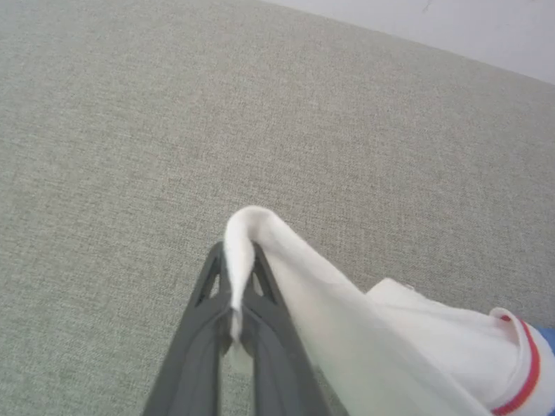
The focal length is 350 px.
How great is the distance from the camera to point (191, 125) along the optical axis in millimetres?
213

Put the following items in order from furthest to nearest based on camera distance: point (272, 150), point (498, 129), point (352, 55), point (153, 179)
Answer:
point (352, 55)
point (498, 129)
point (272, 150)
point (153, 179)

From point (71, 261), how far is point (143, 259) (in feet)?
0.11

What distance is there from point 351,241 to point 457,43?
493 millimetres

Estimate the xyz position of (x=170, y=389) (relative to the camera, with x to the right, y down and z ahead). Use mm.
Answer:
(-18, 31, 58)

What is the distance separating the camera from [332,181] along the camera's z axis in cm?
20.9

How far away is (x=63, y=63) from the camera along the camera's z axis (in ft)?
0.75

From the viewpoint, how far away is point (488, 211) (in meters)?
0.22

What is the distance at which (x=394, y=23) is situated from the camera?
52.5cm

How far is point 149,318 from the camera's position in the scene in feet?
0.50

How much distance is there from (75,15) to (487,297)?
359mm

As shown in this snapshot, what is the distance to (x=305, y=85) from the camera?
26.4 cm

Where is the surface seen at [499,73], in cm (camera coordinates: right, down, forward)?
(22.4, -13.7, 36.2)

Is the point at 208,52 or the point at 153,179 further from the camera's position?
the point at 208,52

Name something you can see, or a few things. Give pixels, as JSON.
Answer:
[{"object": "white sleeve", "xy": [342, 337]}]

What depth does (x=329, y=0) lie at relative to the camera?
51.1 cm

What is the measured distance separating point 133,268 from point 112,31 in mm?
211

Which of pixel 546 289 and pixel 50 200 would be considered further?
pixel 546 289
